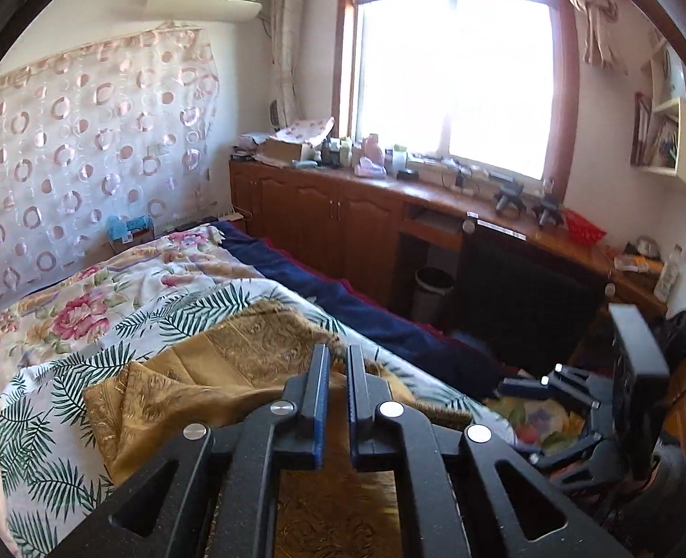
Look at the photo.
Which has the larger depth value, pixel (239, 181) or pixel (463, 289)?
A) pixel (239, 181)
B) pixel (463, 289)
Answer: A
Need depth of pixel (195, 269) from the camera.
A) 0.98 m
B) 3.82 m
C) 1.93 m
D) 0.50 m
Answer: A
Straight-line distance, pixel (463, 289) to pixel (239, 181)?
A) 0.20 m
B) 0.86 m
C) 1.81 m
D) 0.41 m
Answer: C
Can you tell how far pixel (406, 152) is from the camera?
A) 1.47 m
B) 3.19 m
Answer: A
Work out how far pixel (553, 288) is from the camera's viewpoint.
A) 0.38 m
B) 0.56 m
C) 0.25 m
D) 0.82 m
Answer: B
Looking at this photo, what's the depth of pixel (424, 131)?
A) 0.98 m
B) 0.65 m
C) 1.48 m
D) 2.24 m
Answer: C
